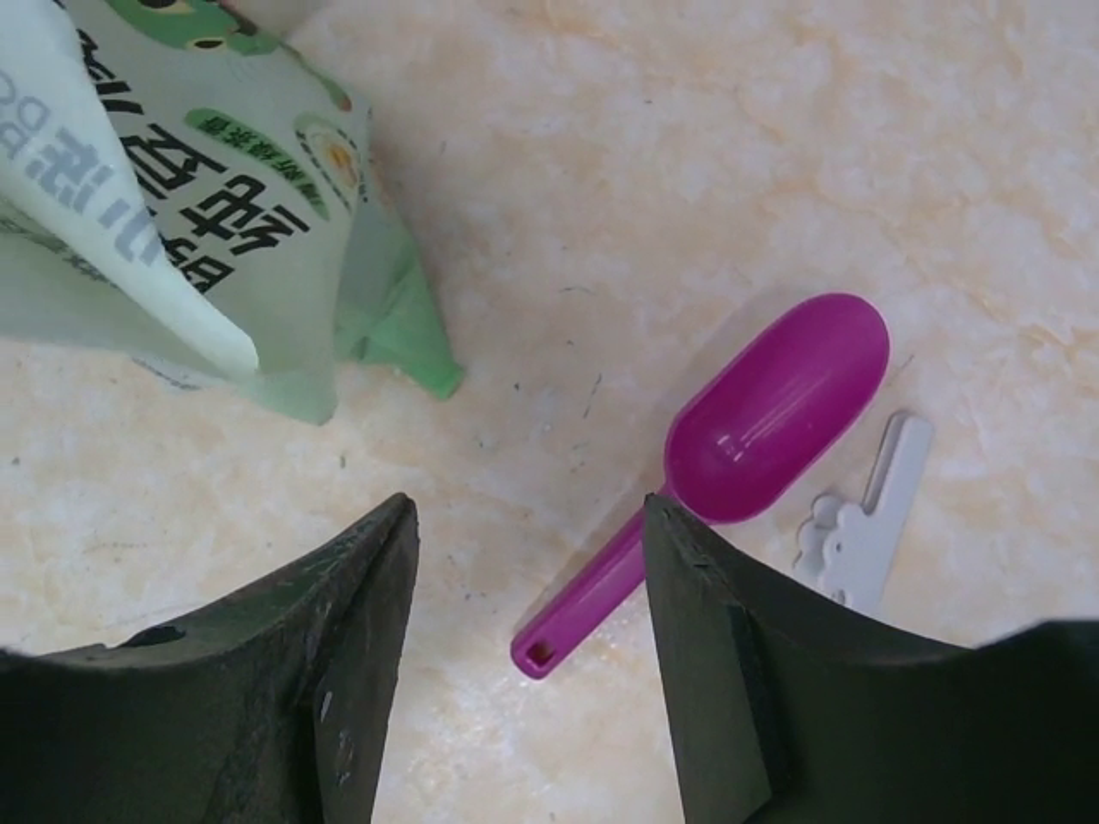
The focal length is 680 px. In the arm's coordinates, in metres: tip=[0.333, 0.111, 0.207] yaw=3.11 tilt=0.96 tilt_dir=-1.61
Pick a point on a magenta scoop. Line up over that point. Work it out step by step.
Magenta scoop: at (792, 393)
Going straight down, the gripper lands at: (529, 489)
Offset right in the picture ≈ 0.120 m
Offset up in the picture ≈ 0.046 m
Picture right, in the arm's axes = (cos(yaw), sin(yaw)) = (cos(3.11), sin(3.11)) = (-1.000, 0.032)
Picture up, in the arm's axes = (-sin(yaw), cos(yaw)) = (-0.032, -1.000)
Move = offset right * picture right + offset up * picture up = 0.120 * (-1.000, 0.032) + 0.046 * (-0.032, -1.000) = (-0.121, -0.042) m
Goal = tip + move = (0.333, 0.111) + (-0.121, -0.042) = (0.212, 0.069) m
Length of the move = sqrt((-0.121)^2 + (-0.042)^2) = 0.128 m
Lined up already (within 0.02 m)? 0.128 >= 0.02, so no
